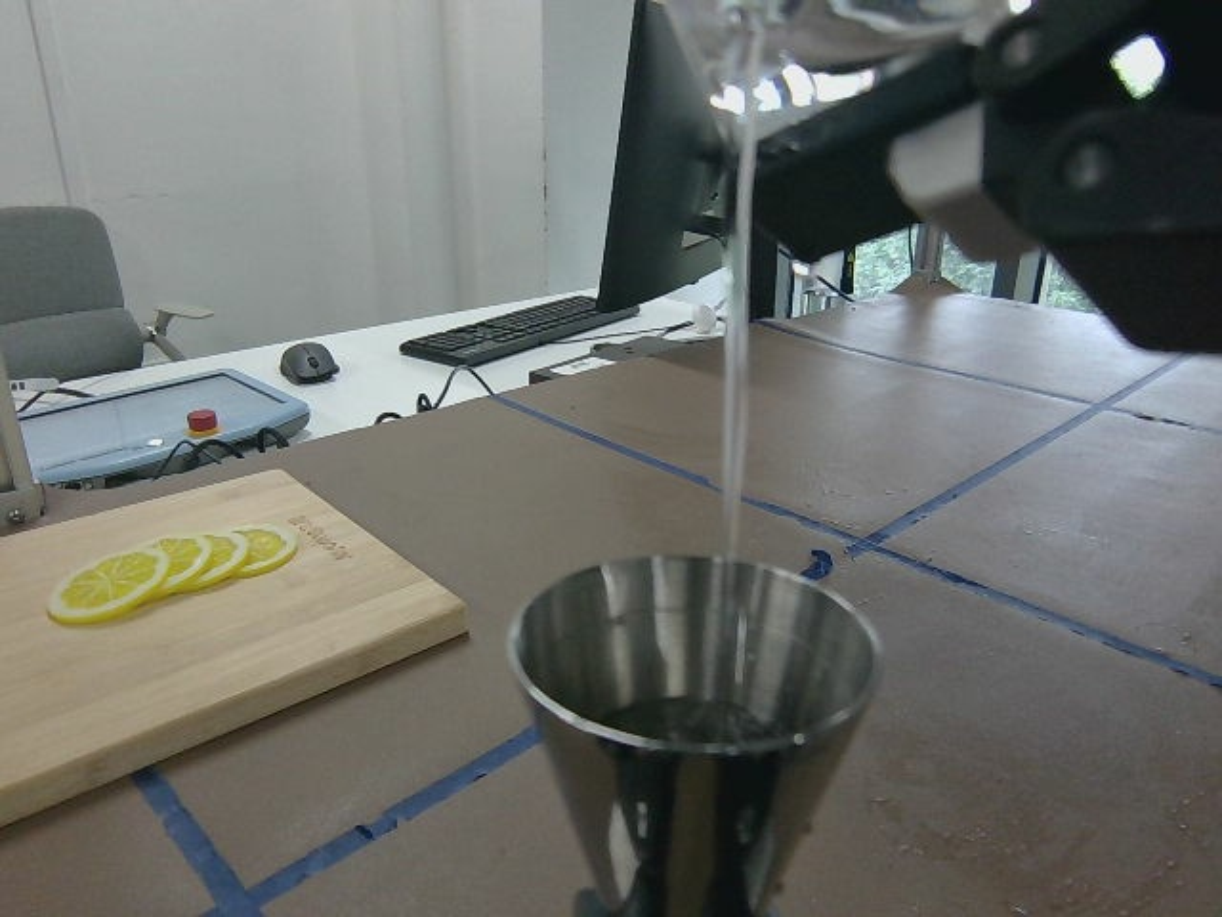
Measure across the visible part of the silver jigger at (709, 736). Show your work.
Actual size ≈ 5.0 cm
Opposite edges: (543, 736), (848, 736)
Size in pixels = 848 - 543 = 305 px
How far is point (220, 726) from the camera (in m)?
0.382
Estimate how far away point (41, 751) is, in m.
0.349
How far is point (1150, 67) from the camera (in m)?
0.105
